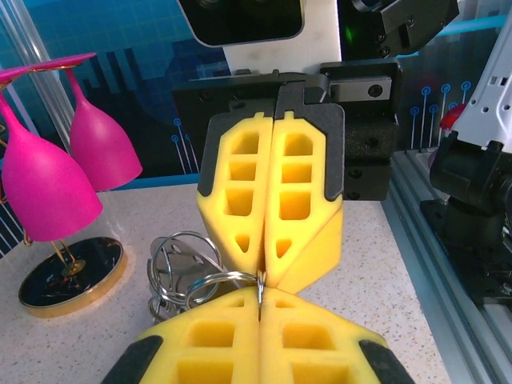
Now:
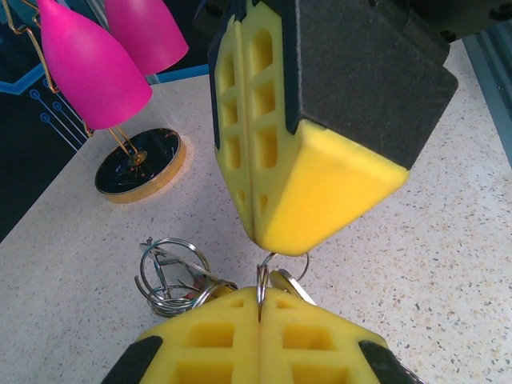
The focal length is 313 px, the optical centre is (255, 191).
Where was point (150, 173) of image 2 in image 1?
[86, 284]
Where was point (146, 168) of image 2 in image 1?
[81, 278]
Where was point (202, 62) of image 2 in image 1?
[154, 174]
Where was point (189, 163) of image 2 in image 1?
[128, 274]
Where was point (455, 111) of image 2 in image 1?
[369, 236]
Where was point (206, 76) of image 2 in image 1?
[156, 188]
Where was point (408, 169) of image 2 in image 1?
moved
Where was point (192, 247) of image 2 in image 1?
hidden
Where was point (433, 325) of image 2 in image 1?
out of view
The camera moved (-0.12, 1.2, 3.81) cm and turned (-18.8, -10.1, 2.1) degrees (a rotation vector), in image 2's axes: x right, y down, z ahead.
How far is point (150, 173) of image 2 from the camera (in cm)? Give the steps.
Same point in image 1: (86, 284)
Lens distortion: small
With the camera's turn undone = (86, 284) rotated by (18.8, 10.1, -2.1) degrees = (158, 180)
Disparity in x = 158 - 150 = 8 px, too small to triangulate
Estimated depth ≈ 46.5 cm
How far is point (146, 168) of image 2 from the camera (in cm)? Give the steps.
Same point in image 1: (81, 278)
Lens distortion: small
With the camera's turn undone = (81, 278) rotated by (18.8, 10.1, -2.1) degrees = (153, 175)
Disparity in x = 153 - 146 = 7 px, too small to triangulate
Estimated depth ≈ 48.0 cm
